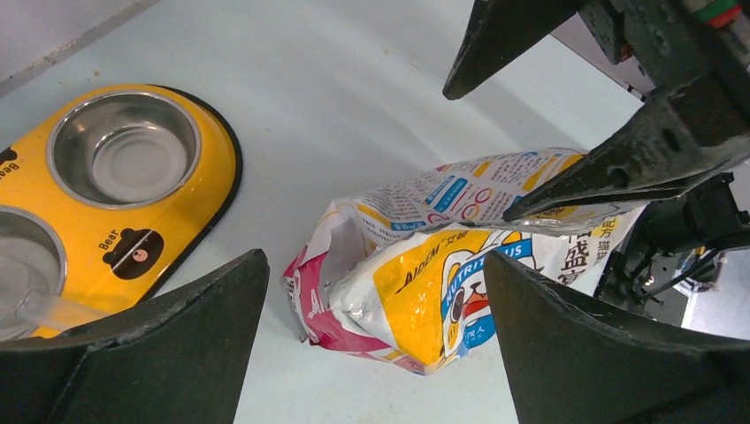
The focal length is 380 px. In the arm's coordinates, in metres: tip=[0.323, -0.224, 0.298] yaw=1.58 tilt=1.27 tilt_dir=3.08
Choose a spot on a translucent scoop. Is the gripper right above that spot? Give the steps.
Translucent scoop: at (29, 305)
Spot straight below the gripper: (353, 282)
Offset right in the image: about -0.243 m
Offset up in the image: about 0.006 m (measured parallel to the ground, though from here the point appears below the landing spot)
Image right, in the arm's axes = (cos(yaw), sin(yaw)) = (cos(1.58), sin(1.58)) = (-0.009, 1.000)
Image up, in the arm's axes = (-sin(yaw), cos(yaw)) = (-1.000, -0.009)
Move = offset right * image right + offset up * image up = -0.243 * (-0.009, 1.000) + 0.006 * (-1.000, -0.009) = (-0.004, -0.243) m
New position = tip + move = (0.323, -0.224) + (-0.004, -0.243) = (0.319, -0.467) m
Distance to move = sqrt((-0.004)^2 + (-0.243)^2) = 0.243 m
Lined up (within 0.02 m)? 0.243 >= 0.02, so no
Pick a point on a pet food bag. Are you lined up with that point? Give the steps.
Pet food bag: at (384, 276)
Spot straight below the gripper: (353, 282)
Offset right in the image: about 0.016 m
Offset up in the image: about 0.004 m
Image right, in the arm's axes = (cos(yaw), sin(yaw)) = (cos(1.58), sin(1.58)) = (-0.009, 1.000)
Image up, in the arm's axes = (-sin(yaw), cos(yaw)) = (-1.000, -0.009)
Move = offset right * image right + offset up * image up = 0.016 * (-0.009, 1.000) + 0.004 * (-1.000, -0.009) = (-0.004, 0.016) m
New position = tip + move = (0.323, -0.224) + (-0.004, 0.016) = (0.319, -0.208) m
Distance to move = sqrt((-0.004)^2 + 0.016^2) = 0.016 m
Lined up (within 0.02 m)? 0.016 < 0.02, so yes
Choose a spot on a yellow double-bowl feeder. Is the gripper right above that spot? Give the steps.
Yellow double-bowl feeder: at (120, 176)
Spot straight below the gripper: (353, 282)
Offset right in the image: about -0.229 m
Offset up in the image: about 0.153 m
Image right, in the arm's axes = (cos(yaw), sin(yaw)) = (cos(1.58), sin(1.58)) = (-0.009, 1.000)
Image up, in the arm's axes = (-sin(yaw), cos(yaw)) = (-1.000, -0.009)
Move = offset right * image right + offset up * image up = -0.229 * (-0.009, 1.000) + 0.153 * (-1.000, -0.009) = (-0.151, -0.230) m
New position = tip + move = (0.323, -0.224) + (-0.151, -0.230) = (0.172, -0.454) m
Distance to move = sqrt((-0.151)^2 + (-0.230)^2) = 0.275 m
Lined up (within 0.02 m)? 0.275 >= 0.02, so no
